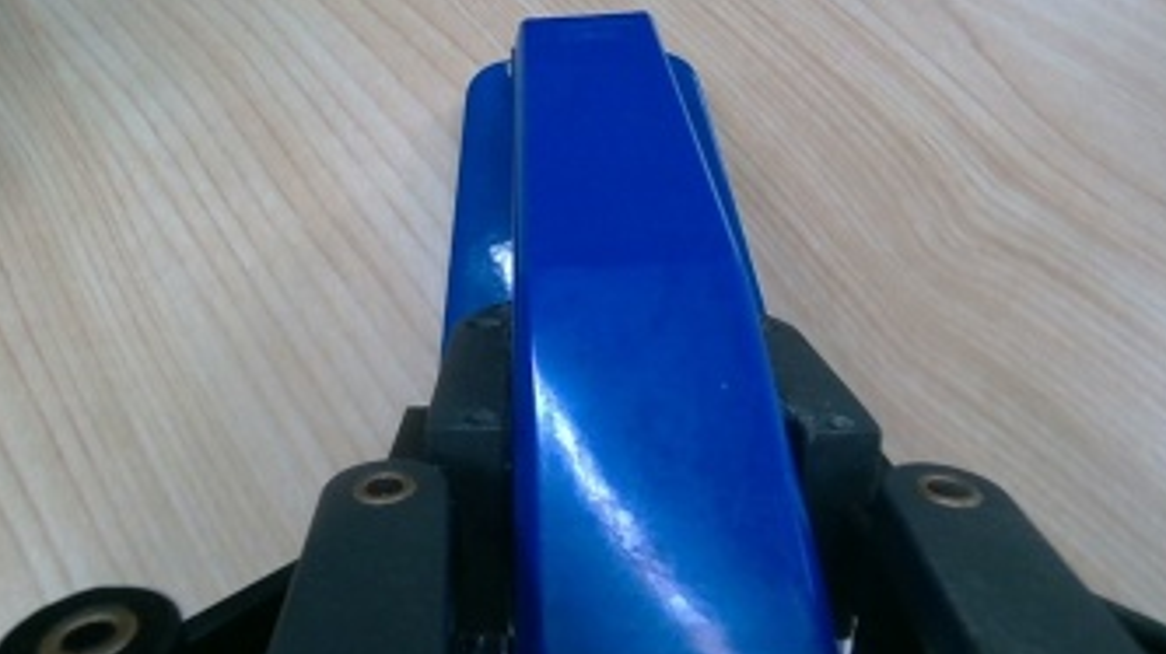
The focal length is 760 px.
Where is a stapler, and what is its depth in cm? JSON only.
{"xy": [642, 347], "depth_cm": 8.1}
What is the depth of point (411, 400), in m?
0.134
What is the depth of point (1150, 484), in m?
0.121
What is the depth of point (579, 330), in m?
0.082
